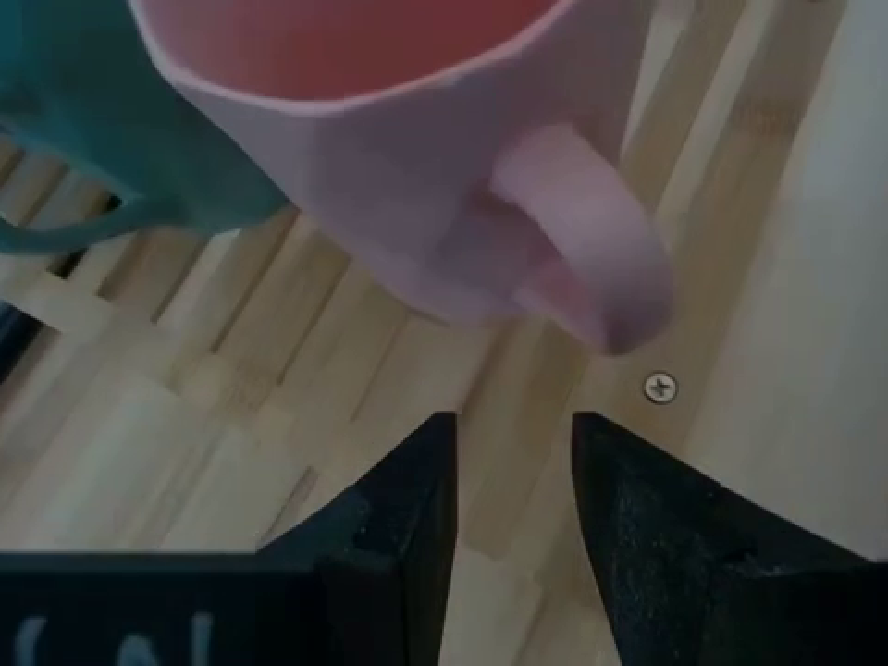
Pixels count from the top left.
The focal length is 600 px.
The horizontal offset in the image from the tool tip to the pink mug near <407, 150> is 0.7 in to the left.
